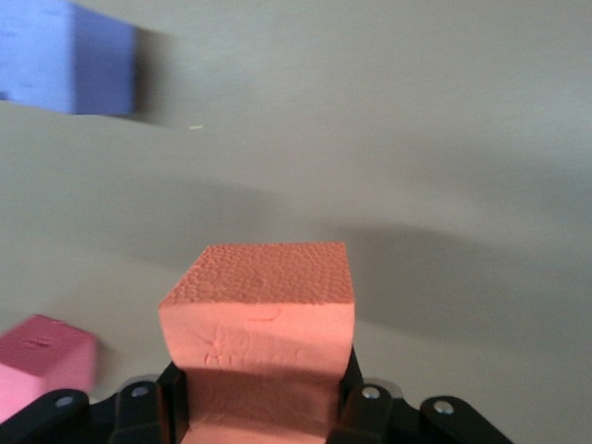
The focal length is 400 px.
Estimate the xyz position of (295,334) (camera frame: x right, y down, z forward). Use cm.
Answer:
(0.0, 3.4, 12.0)

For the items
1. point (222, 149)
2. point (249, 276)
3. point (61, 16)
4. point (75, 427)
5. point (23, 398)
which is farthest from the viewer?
point (23, 398)

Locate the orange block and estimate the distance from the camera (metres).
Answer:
(260, 329), 0.119 metres

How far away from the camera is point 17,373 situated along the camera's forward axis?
0.289m

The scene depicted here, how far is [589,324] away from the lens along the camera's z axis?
256mm

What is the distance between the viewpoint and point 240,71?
0.839 feet

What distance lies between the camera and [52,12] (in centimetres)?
21.1

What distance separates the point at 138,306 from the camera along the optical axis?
32.3 cm

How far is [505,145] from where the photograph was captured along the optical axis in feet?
0.778

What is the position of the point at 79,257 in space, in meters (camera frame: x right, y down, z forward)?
(-0.178, 0.029, 0.321)

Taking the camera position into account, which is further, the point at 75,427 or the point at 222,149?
the point at 222,149

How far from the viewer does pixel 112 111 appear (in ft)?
0.856

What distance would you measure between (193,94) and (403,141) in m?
0.142

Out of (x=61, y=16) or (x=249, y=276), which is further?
(x=61, y=16)

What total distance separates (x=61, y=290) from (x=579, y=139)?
39.4cm

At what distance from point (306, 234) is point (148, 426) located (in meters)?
0.194

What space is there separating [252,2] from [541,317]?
276 millimetres

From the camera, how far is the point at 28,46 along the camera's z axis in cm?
21.8
